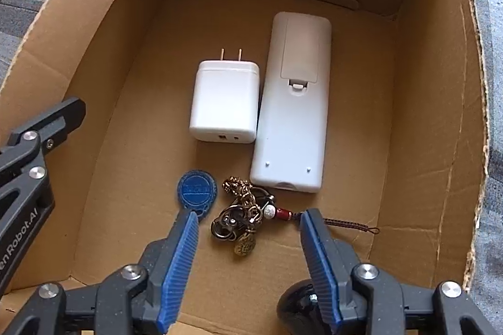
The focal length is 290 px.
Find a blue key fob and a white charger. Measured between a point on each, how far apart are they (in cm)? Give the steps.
Blue key fob: pixel (197, 189), depth: about 19.2 cm
White charger: pixel (225, 102), depth: about 18.3 cm
Offset across the image: about 6.0 cm
Depth offset = 19.2 - 18.3 = 0.9 cm
Straight-line distance = sqrt(offset across the image^2 + depth offset^2) = sqrt(6.0^2 + 0.9^2) = 6.1 cm
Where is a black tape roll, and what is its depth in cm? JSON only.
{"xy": [298, 310], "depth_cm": 14.4}
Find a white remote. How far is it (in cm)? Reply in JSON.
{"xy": [293, 102], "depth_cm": 18.9}
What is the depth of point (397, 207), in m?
0.16
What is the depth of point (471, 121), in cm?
9.8
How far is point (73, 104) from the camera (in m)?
0.14
